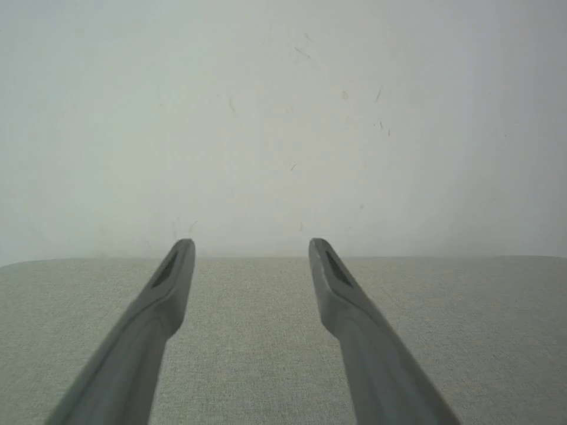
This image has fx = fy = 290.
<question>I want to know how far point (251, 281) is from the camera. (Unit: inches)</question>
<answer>14.9 in.</answer>
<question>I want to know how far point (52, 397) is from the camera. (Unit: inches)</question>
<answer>8.6 in.</answer>
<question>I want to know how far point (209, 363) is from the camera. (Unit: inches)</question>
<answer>10.2 in.</answer>
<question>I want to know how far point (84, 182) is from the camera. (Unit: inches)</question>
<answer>20.3 in.</answer>
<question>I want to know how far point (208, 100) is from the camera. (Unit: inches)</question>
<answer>19.0 in.</answer>
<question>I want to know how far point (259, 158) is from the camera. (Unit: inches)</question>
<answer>21.2 in.</answer>
